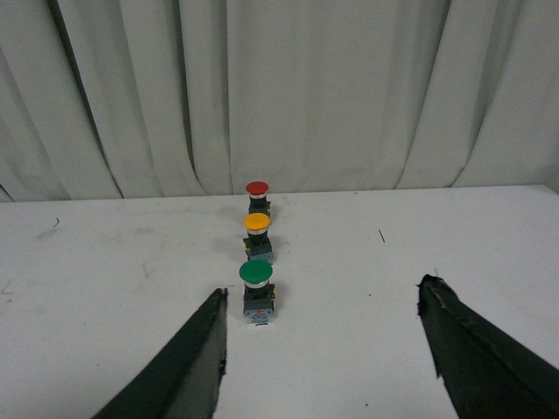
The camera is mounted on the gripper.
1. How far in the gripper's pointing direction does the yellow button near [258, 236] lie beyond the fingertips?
13.0 in more.
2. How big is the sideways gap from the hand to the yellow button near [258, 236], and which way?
Close to 1.6 in left.
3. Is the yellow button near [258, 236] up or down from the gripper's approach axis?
You'd move down.
